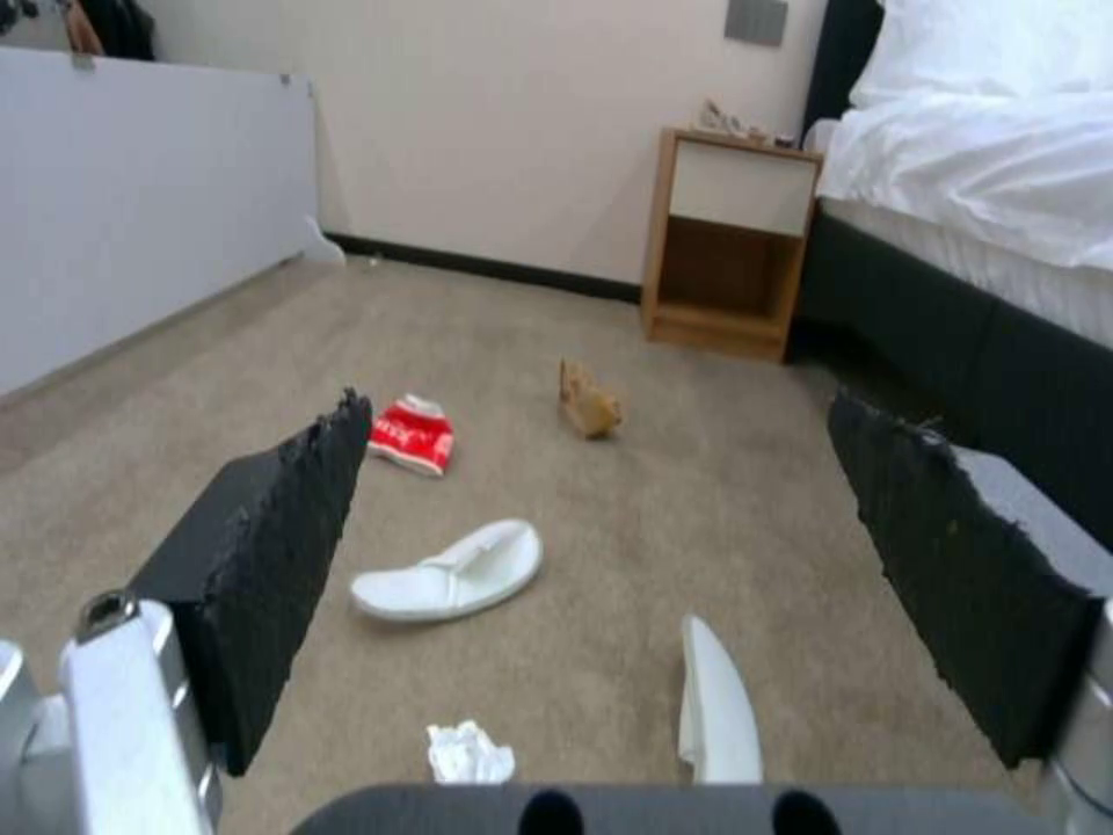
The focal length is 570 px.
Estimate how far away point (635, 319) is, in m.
1.763
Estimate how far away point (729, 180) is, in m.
1.501
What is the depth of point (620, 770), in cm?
57.8
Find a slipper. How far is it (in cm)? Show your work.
Location: (488, 566)
Opposite edges: (368, 613), (540, 545)
Size in pixels = √((540 − 368)² + (613 − 545)²) = 185 px
Physical size ≈ 23.9 cm
Depth = focal length × physical size ÷ size in pixels = 570 × 23.9 ÷ 185 = 73.6 cm
